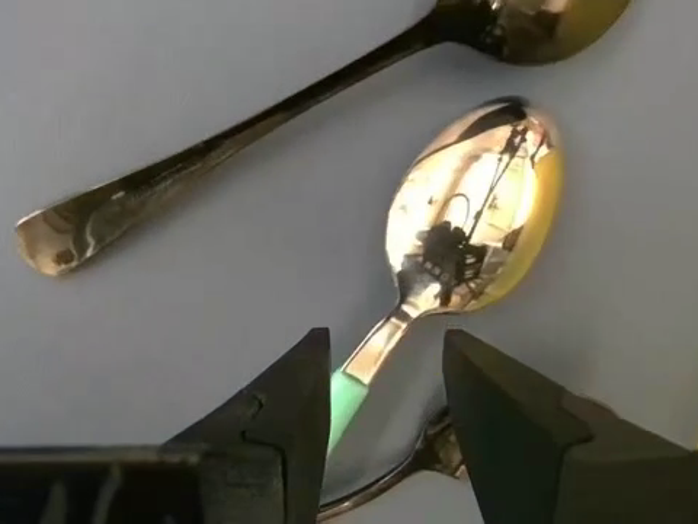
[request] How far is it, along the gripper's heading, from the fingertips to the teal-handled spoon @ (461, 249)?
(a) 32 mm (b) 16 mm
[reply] (b)
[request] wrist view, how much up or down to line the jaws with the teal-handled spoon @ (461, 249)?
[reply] 19 mm up.
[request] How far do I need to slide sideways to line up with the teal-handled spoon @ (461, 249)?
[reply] 18 mm to the right.
